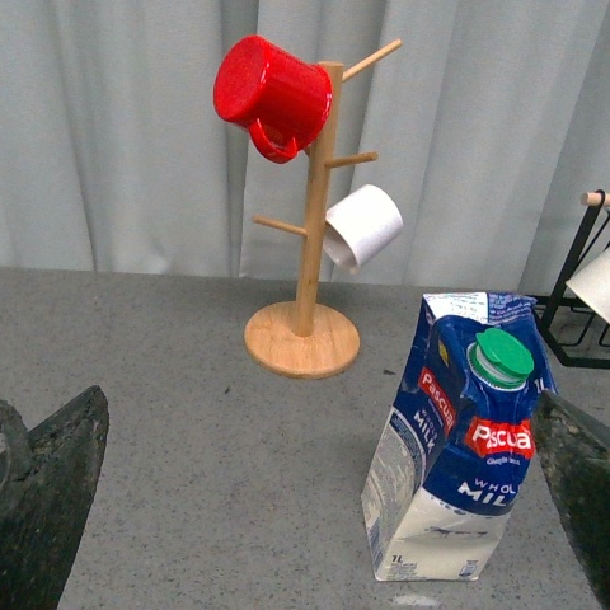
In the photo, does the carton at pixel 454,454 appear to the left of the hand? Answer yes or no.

No.

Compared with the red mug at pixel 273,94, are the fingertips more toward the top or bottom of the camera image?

Bottom.

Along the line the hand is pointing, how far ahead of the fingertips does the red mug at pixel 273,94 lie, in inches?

12.8 inches.

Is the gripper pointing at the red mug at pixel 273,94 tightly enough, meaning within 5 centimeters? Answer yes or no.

Yes.

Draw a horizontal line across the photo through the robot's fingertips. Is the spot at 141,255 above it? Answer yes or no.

Yes.

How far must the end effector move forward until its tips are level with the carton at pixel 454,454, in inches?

4.6 inches.

